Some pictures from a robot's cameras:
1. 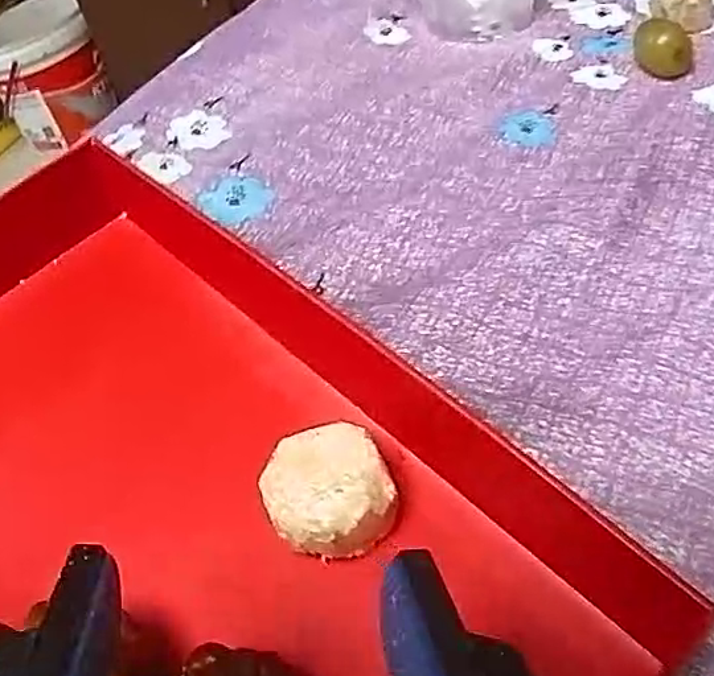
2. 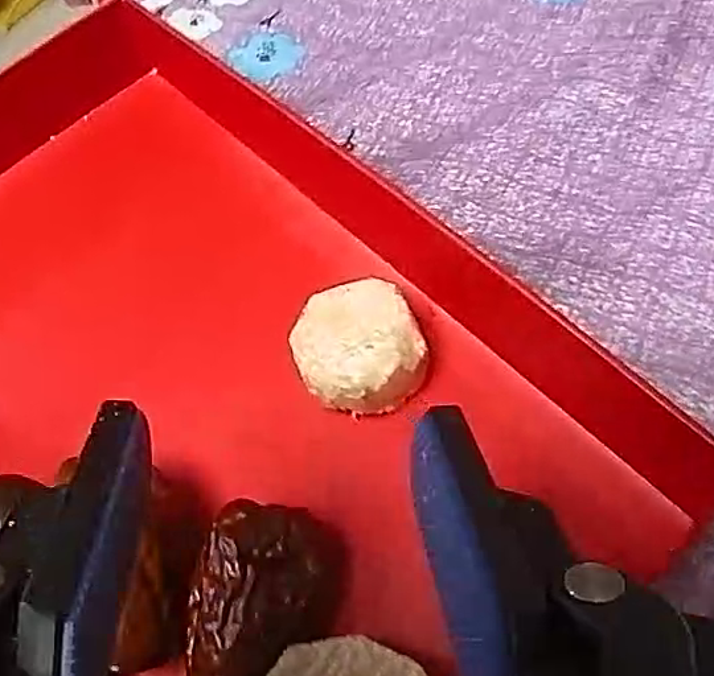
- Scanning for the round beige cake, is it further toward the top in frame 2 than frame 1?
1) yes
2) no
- 1
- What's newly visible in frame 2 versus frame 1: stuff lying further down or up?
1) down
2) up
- 1
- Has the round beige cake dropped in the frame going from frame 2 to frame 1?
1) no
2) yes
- 2
